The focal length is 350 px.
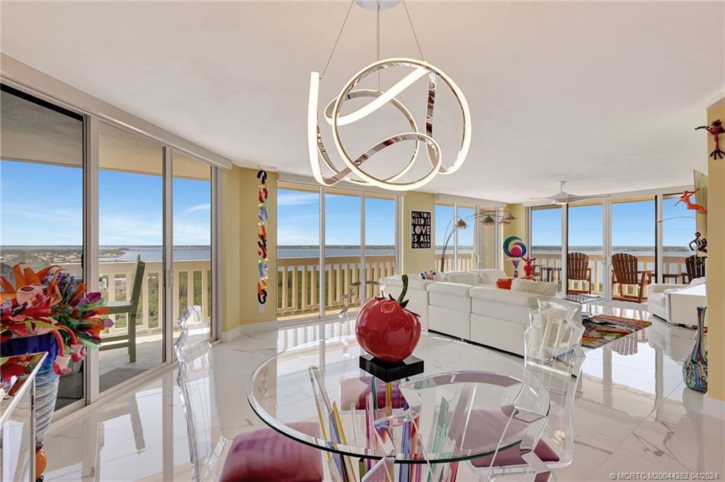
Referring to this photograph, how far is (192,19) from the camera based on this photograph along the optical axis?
1.61 metres

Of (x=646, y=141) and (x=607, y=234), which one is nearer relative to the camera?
(x=646, y=141)

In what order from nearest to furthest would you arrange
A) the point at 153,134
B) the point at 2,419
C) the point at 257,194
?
the point at 2,419
the point at 153,134
the point at 257,194

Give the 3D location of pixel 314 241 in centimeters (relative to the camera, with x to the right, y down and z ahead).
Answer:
(-78, 1, 566)

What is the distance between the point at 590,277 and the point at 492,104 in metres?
6.75

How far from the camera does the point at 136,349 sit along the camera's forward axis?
10.6ft

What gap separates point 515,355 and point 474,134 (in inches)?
94.9

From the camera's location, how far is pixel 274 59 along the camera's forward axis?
196cm

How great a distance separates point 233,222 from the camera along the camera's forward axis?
466 centimetres

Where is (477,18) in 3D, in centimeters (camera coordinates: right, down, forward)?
(52, -101, 158)

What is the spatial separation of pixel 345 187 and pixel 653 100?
389 cm

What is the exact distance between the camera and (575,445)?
2.22 metres

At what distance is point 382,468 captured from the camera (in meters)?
0.92

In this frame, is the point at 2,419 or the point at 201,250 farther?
the point at 201,250

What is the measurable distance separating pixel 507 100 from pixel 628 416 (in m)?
2.45

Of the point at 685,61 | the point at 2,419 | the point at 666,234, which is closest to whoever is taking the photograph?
the point at 2,419

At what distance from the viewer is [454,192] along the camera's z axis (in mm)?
7266

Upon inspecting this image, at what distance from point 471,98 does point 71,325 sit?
2.63 meters

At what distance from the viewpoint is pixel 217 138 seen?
11.5ft

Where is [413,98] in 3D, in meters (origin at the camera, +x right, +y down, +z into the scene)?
(0.36, -1.01, 2.47)

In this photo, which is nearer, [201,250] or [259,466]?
[259,466]

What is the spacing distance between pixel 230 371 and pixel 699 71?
13.9ft

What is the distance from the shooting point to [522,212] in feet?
29.5
